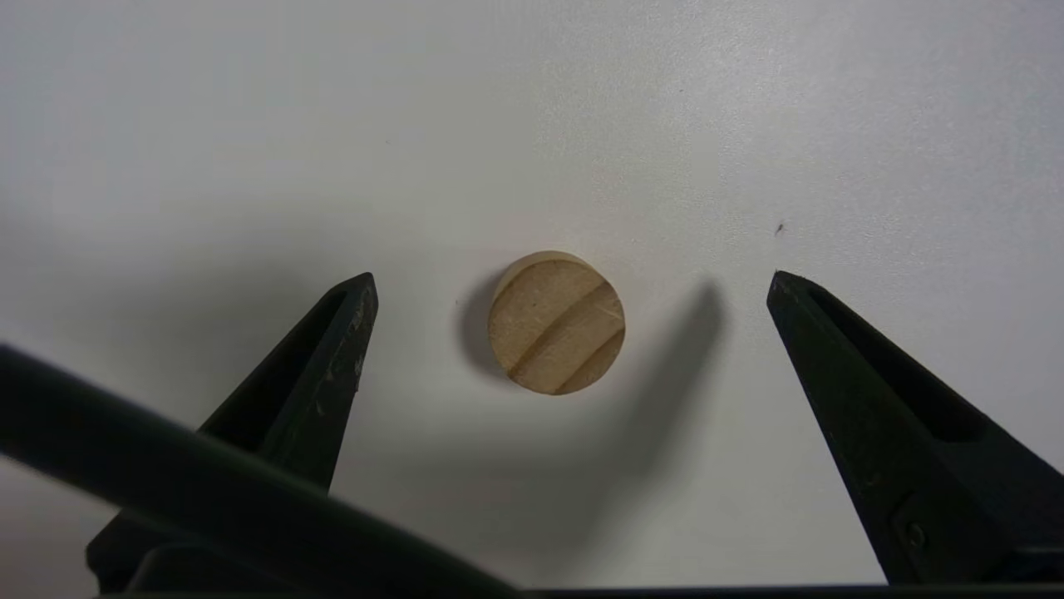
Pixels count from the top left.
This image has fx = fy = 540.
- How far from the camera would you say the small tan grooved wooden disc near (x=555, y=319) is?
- 12.2 centimeters
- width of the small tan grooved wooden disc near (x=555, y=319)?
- 3.2 centimeters
